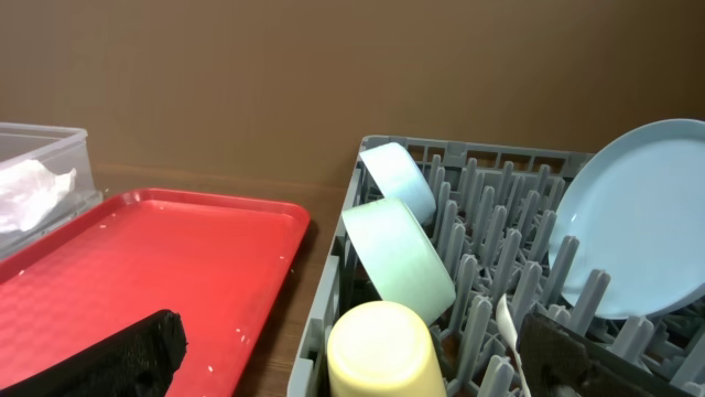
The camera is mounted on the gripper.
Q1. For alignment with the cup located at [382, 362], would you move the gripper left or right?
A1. Right.

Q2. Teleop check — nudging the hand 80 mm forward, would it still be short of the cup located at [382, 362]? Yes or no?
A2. No.

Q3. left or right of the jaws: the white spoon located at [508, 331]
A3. Right.

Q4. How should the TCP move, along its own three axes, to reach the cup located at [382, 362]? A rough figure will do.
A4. 2 cm to the right, then 8 cm down, then 6 cm forward.

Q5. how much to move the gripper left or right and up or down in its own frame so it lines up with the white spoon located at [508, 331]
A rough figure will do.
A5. 13 cm to the right, then 15 cm down.

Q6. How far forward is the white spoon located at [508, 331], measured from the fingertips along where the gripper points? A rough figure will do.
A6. 15 cm.

